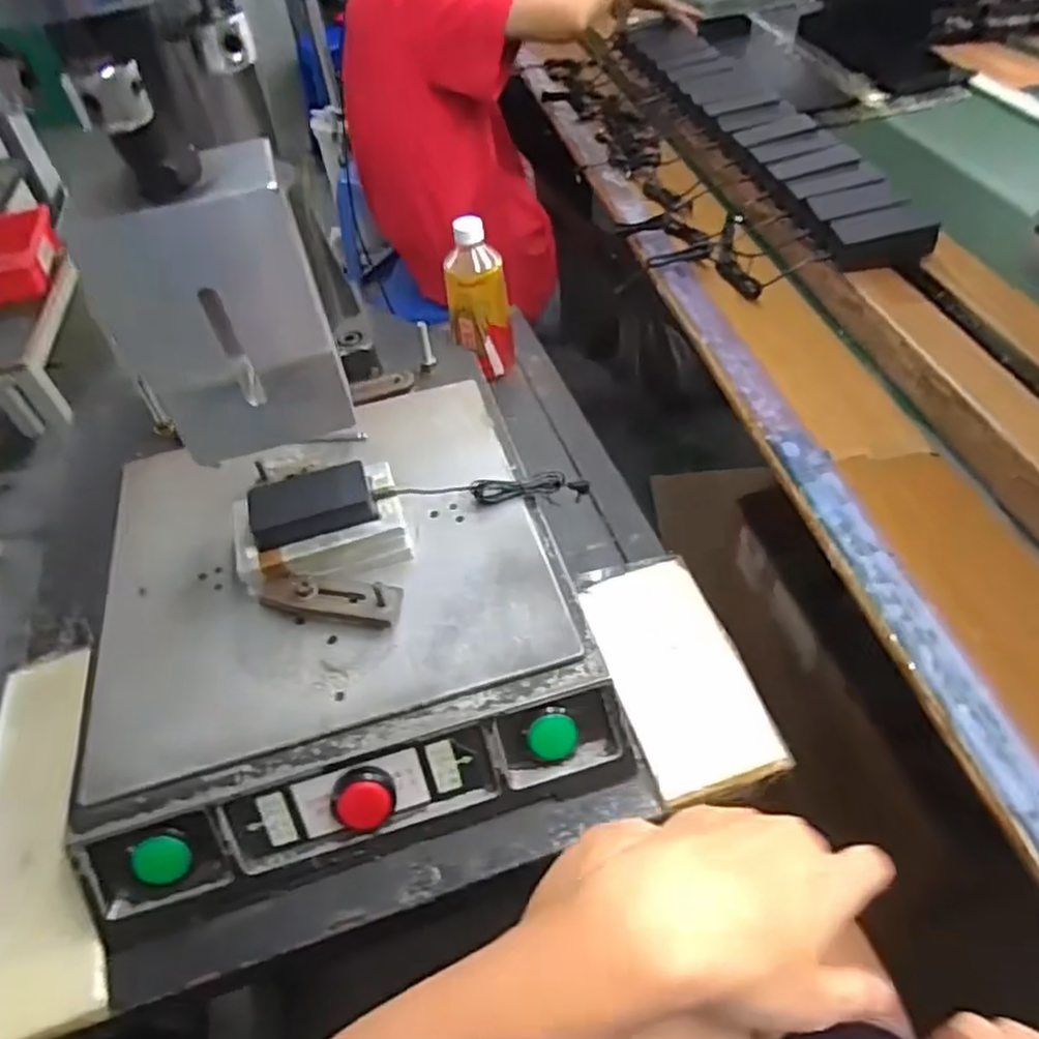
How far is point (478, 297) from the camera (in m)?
0.811
